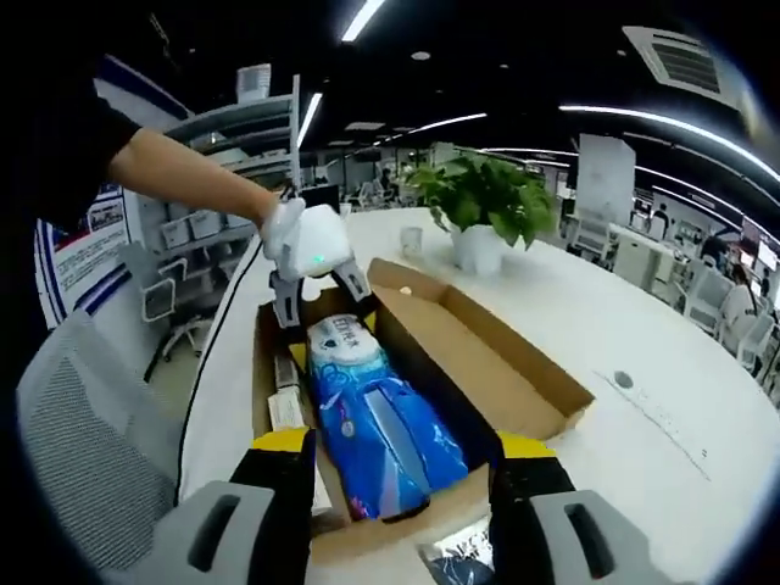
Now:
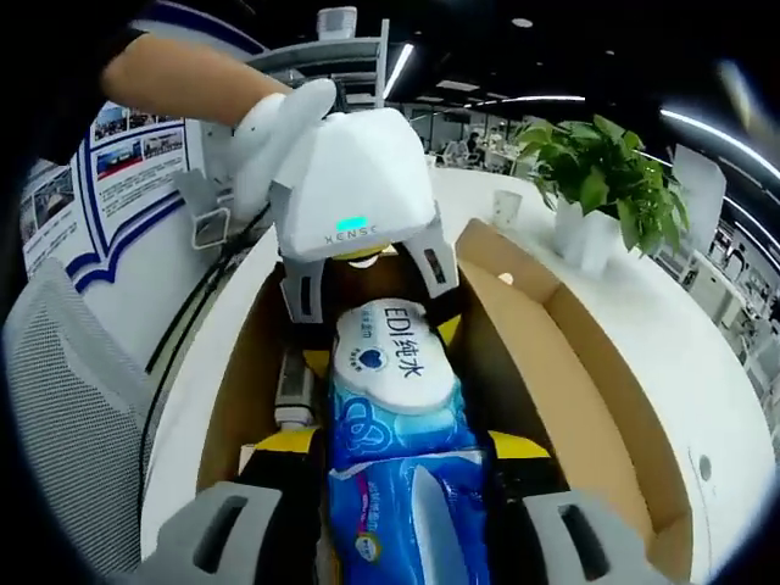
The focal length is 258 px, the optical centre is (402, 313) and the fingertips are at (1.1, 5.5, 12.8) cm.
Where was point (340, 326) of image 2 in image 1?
[309, 333]
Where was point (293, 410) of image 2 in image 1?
[289, 388]
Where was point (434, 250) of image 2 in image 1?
[354, 275]
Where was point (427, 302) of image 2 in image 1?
[355, 309]
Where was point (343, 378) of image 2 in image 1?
[317, 354]
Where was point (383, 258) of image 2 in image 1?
[324, 292]
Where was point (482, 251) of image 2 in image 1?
[384, 277]
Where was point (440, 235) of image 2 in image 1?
[356, 266]
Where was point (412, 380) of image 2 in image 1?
[355, 348]
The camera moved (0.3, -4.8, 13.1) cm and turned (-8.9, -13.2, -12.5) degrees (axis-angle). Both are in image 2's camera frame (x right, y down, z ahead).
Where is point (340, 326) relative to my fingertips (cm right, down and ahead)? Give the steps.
Same point in image 1: (309, 333)
Lens distortion: small
Corrected for the turn = (309, 333) rotated by (8.9, 13.2, 12.5) degrees = (374, 280)
Shift in y = 280 − 326 = -46 px
Pixels from centre = 280 − 313 = -33 px
Depth = (focal length × move down − pixels from centre × move ahead) / shift = (258 × (-4.8) − (-33) × 13.1) / (-46) = (-1238.4 − (-432.3)) / (-46) = -806.1 / (-46) = 17.5 cm
Right of the camera = (x − centre x) × depth / focal length = (340 − 402) × 17.5 / 258 = -4.2 cm
Down from the camera = (y − centre y) × depth / focal length = (326 − 313) × 17.5 / 258 = 0.9 cm
Offset = (right, down, depth) − fingertips = (-4.2, 0.9, 17.5) − (1.1, 5.5, 12.8) = (-5.3, -4.6, 4.7) cm
If I closed now, would that point be between the fingertips? no
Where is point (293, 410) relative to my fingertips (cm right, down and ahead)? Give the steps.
Same point in image 1: (289, 388)
Lens distortion: large, but it has little effect on this depth
Corrected for the turn = (289, 388) rotated by (8.9, 13.2, 12.5) degrees = (348, 325)
Shift in y = 325 − 410 = -85 px
Pixels from centre = 325 − 313 = 12 px
Depth = (focal length × move down − pixels from centre × move ahead) / shift = (258 × (-4.8) − 12 × 13.1) / (-85) = (-1238.4 − 157.2) / (-85) = -1395.6 / (-85) = 16.4 cm
Right of the camera ≈ -7.9 cm
Down from the camera ≈ 7.0 cm
Offset = (right, down, depth) − fingertips = (-7.9, 7.0, 16.4) − (1.1, 5.5, 12.8) = (-9.0, 1.5, 3.6) cm
If I closed now, would that point be between the fingertips? no
